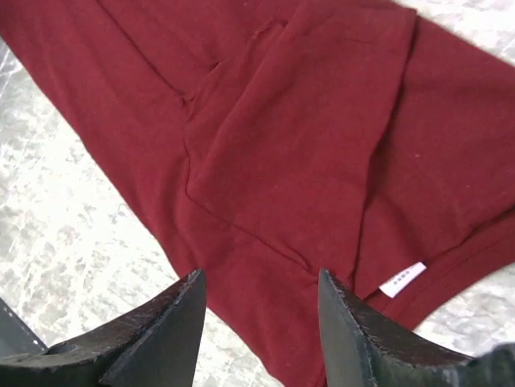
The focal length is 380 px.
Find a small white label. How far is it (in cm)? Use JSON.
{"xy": [393, 287], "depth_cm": 25.6}
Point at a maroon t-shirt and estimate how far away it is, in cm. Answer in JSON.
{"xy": [284, 139], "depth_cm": 28.4}
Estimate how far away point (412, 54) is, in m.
0.24
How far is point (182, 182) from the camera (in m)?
0.32
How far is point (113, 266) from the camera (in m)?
0.37
